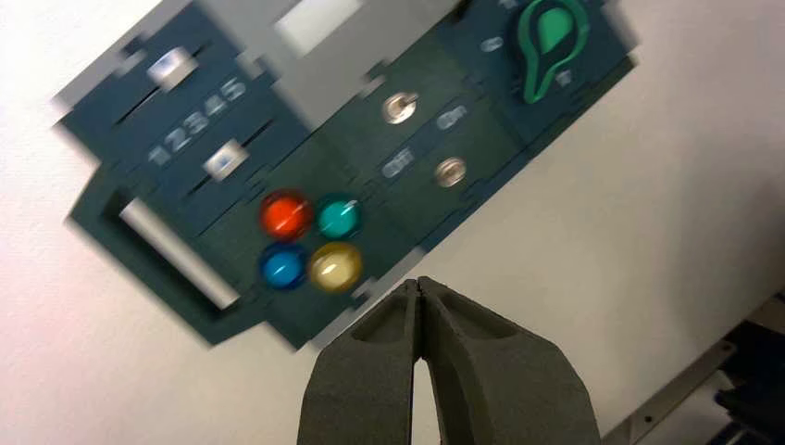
Give your best guess for how wide the top switch is. Round it.
Something like 2 centimeters.

What's the camera's distance to the top switch? Round it.
Estimated at 26 centimeters.

